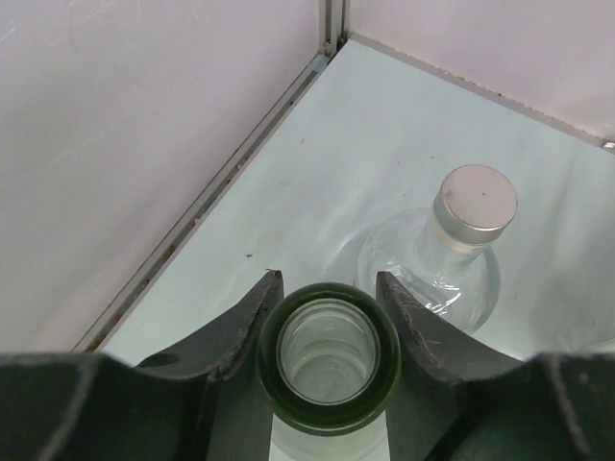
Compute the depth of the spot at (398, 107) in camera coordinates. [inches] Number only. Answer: 19.3
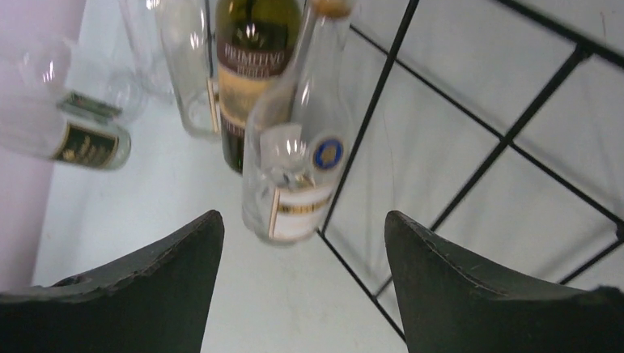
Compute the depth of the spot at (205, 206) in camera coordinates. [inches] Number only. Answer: 18.8
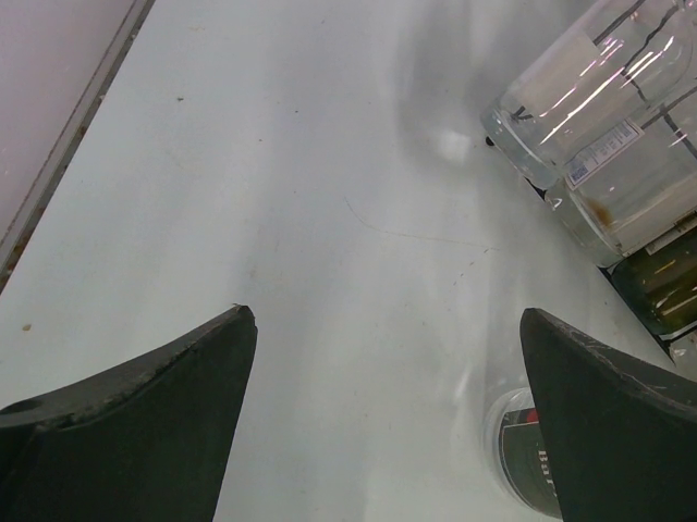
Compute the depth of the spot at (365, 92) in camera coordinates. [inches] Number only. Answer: 18.5
